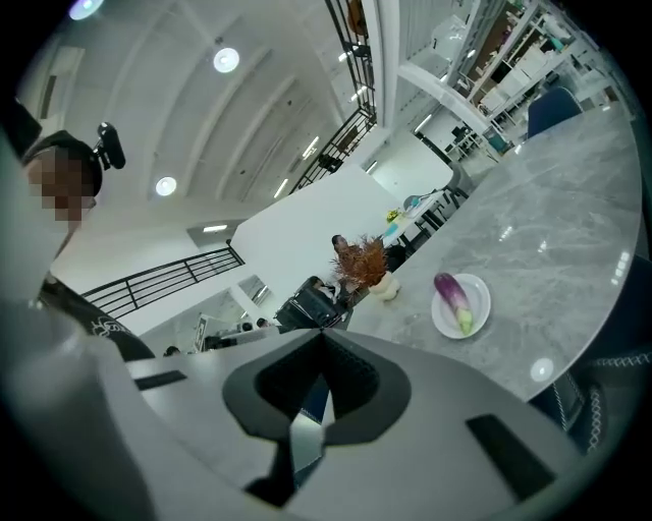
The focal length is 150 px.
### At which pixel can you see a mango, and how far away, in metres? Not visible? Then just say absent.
absent

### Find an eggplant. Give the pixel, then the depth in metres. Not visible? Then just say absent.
(450,291), 0.25 meters

